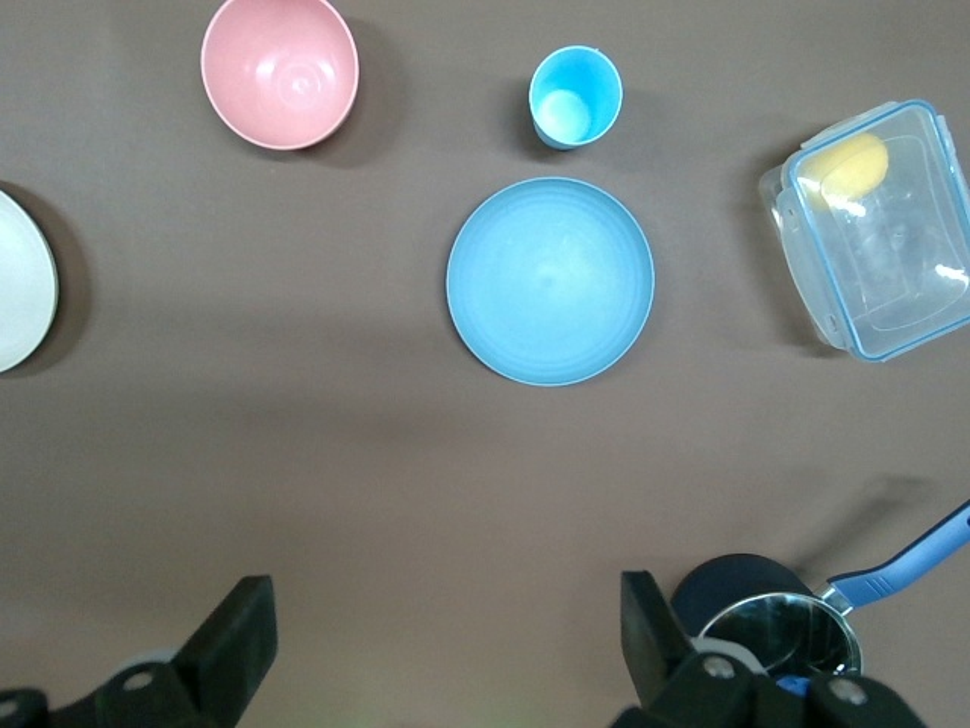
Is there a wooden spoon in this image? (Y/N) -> N.
